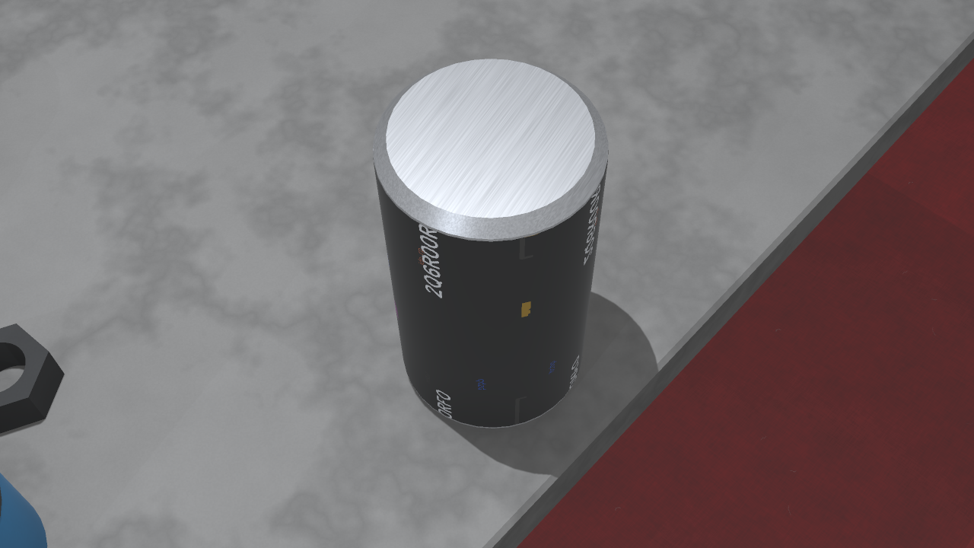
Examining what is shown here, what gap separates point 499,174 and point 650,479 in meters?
1.04

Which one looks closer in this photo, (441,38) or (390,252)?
(390,252)

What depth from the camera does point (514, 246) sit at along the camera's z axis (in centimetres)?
28.7

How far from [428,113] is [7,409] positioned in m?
0.19

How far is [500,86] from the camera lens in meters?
0.31

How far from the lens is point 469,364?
34.2 cm

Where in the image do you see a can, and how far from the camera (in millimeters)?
(491, 234), 283 millimeters

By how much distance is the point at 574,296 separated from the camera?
328mm

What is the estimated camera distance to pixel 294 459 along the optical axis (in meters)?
0.38

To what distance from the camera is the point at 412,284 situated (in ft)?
1.05

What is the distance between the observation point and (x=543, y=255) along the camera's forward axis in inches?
11.62

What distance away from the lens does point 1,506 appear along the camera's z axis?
0.33 meters

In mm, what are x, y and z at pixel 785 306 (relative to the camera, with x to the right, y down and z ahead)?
(391, 42, 1411)

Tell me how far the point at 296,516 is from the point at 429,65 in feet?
0.70

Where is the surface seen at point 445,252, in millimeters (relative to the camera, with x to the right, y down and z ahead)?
(-11, -6, 292)

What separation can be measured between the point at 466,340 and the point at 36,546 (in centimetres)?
15.7

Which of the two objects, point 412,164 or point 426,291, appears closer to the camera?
point 412,164
